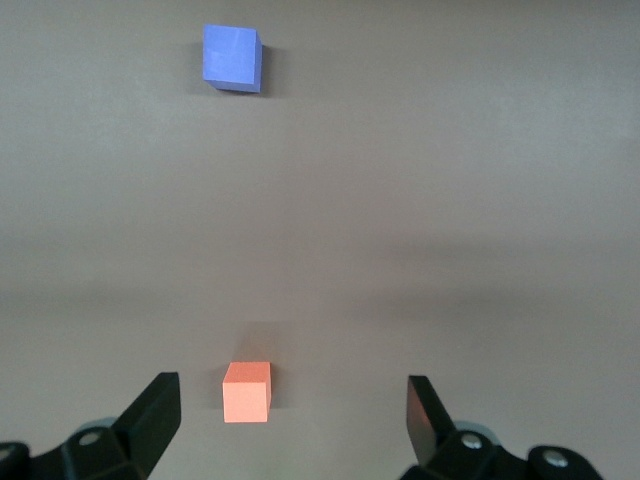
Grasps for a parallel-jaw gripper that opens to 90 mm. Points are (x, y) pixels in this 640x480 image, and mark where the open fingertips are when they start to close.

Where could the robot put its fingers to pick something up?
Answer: [[221, 390], [275, 389]]

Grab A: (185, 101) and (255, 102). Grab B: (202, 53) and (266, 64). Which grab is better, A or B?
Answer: B

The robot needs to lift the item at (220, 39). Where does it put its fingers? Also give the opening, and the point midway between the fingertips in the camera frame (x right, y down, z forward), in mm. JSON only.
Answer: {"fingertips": [[201, 59], [268, 65]], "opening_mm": 82, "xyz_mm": [-108, -221, 475]}

